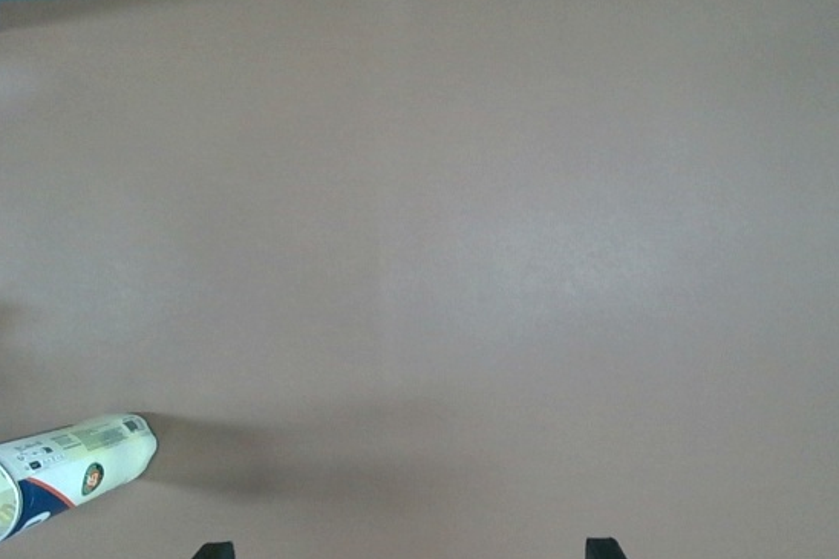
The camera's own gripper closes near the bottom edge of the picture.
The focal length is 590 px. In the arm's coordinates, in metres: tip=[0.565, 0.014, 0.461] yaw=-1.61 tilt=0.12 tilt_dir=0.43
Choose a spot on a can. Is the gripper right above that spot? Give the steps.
Can: pixel (23, 481)
Spot straight below the gripper: (460, 385)
Gap right in the picture: about -0.320 m
Gap up in the picture: about -0.050 m
Picture right, in the arm's axes = (cos(yaw), sin(yaw)) = (cos(-1.61), sin(-1.61)) = (-0.039, -0.999)
Picture up, in the arm's axes = (-sin(yaw), cos(yaw)) = (0.999, -0.039)
Move = gap right * picture right + gap up * picture up = -0.320 * (-0.039, -0.999) + (-0.050) * (0.999, -0.039) = (-0.037, 0.322) m
New position = tip + move = (0.565, 0.014) + (-0.037, 0.322) = (0.528, 0.336) m
Length of the move = sqrt((-0.037)^2 + 0.322^2) = 0.324 m
Lined up (within 0.02 m)? 0.324 >= 0.02, so no
